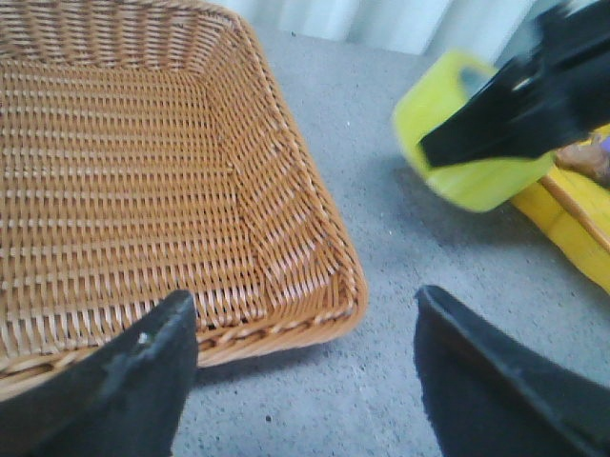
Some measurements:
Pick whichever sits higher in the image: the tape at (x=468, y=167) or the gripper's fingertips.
the tape at (x=468, y=167)

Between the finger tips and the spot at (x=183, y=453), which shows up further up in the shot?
the finger tips

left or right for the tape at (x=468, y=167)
right

